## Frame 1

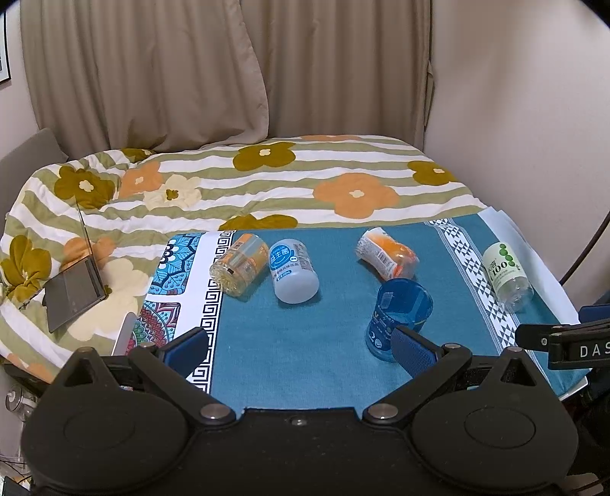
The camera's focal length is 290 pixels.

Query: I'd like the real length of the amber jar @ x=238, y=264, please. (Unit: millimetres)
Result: 92 millimeters
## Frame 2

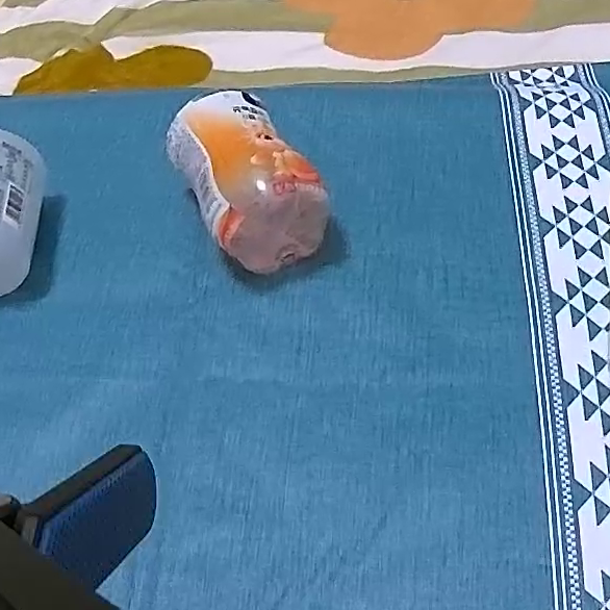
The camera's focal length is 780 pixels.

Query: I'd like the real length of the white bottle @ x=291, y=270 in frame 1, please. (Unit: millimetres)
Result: 93 millimeters
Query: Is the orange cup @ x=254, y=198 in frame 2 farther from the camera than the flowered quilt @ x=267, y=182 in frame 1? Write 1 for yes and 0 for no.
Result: 0
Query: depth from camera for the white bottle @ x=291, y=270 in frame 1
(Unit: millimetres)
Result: 366 millimeters
